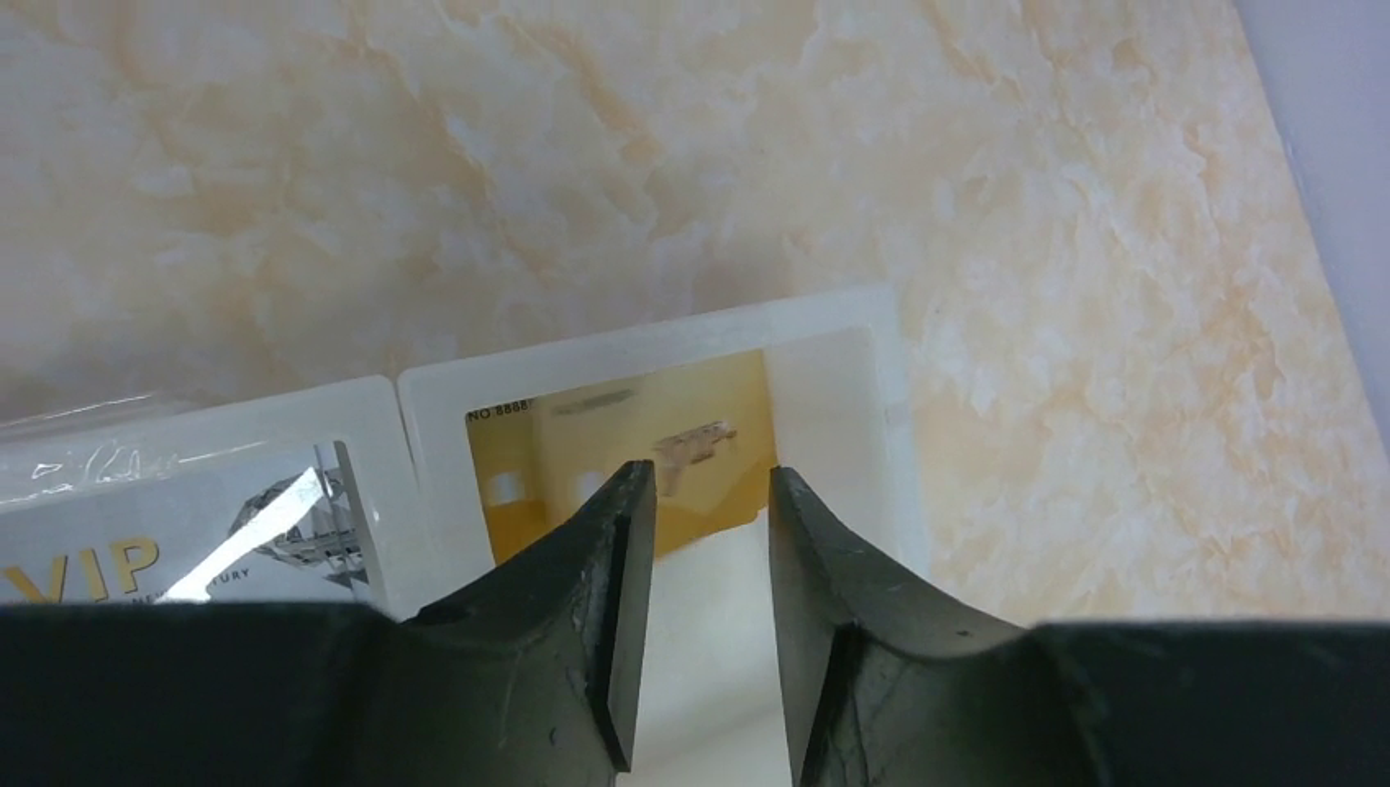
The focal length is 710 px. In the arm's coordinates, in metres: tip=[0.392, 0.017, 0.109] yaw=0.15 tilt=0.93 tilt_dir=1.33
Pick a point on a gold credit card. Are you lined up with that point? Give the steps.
Gold credit card: at (682, 417)
Spot straight below the gripper: (608, 454)
Error right in the image ≈ 0.022 m
Error up in the image ≈ 0.011 m
Image right, in the arm's axes = (cos(yaw), sin(yaw)) = (cos(0.15), sin(0.15)) = (0.989, 0.149)
Image up, in the arm's axes = (-sin(yaw), cos(yaw)) = (-0.149, 0.989)
Move = error right × image right + error up × image up = 0.022 × (0.989, 0.149) + 0.011 × (-0.149, 0.989) = (0.020, 0.014) m
New position = tip + move = (0.392, 0.017) + (0.020, 0.014) = (0.412, 0.031) m
Length of the move = √(0.020² + 0.014²) = 0.024 m
Lined up (within 0.02 m)? 0.024 ≥ 0.02, so no
